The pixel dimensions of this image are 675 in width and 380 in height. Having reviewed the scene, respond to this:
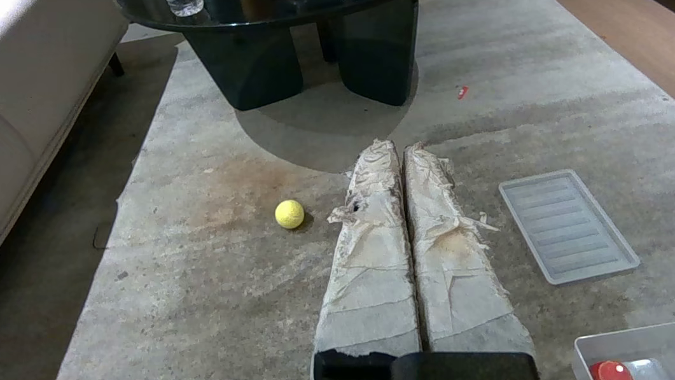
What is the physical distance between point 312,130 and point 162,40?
1.064m

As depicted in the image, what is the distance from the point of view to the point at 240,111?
1352mm

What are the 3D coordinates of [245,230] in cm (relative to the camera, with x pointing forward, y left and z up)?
(99.9, 21.8, -9.7)

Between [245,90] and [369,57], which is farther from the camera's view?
[245,90]

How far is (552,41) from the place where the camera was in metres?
1.332

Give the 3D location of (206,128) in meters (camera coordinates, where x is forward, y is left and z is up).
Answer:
(1.323, 0.414, 0.196)

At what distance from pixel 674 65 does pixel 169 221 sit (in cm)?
150.6

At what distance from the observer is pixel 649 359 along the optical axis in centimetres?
65.1

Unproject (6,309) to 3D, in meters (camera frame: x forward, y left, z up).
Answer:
(0.975, 0.747, -0.268)

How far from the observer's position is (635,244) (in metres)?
0.788

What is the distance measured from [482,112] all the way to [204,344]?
913 mm

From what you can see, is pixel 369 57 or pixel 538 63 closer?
pixel 369 57

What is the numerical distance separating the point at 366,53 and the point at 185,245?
2.274 feet

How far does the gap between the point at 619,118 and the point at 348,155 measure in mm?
732

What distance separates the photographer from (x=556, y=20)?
141.5 cm

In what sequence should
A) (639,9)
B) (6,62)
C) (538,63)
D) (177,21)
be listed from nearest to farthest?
1. (177,21)
2. (6,62)
3. (538,63)
4. (639,9)

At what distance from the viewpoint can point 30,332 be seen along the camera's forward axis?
92.0cm

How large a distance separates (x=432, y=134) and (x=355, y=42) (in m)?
0.337

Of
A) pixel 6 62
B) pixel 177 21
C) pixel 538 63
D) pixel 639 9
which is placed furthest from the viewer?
pixel 639 9

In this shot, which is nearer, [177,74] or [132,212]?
[132,212]

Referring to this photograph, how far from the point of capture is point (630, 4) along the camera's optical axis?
141.9 cm

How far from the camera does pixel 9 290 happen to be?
100.9 cm

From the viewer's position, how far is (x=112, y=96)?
1.570 meters
